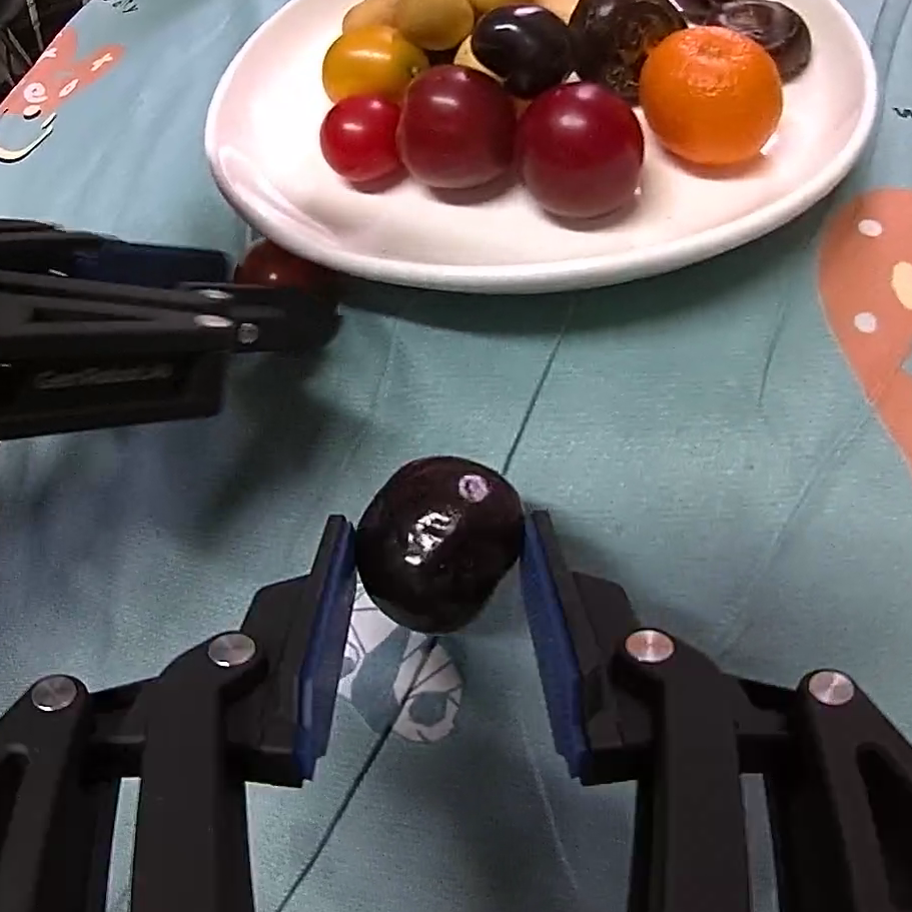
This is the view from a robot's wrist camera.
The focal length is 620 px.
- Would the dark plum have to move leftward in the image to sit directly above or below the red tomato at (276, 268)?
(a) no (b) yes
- (b)
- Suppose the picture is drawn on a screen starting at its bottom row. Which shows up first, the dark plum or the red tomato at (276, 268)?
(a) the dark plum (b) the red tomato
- (a)
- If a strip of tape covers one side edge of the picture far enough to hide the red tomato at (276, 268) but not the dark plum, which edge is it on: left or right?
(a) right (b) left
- (b)
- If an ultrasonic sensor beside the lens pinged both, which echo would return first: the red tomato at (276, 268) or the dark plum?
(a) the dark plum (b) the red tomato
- (a)
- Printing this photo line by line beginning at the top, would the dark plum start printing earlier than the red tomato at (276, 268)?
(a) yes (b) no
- (b)
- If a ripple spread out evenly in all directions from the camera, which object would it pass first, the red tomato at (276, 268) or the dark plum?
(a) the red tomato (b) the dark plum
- (b)
